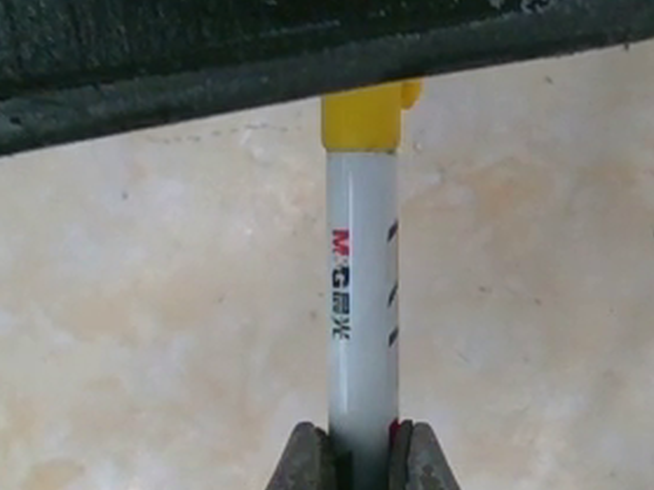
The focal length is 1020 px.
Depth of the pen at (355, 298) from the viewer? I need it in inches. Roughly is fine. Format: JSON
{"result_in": 5}
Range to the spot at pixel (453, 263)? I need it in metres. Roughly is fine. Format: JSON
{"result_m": 0.28}
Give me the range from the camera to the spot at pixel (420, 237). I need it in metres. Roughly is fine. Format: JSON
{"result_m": 0.29}
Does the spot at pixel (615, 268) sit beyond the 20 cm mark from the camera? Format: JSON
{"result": true}
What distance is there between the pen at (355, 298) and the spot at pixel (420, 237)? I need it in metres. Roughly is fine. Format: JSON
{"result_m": 0.15}
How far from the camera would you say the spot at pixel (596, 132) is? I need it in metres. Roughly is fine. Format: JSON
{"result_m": 0.28}
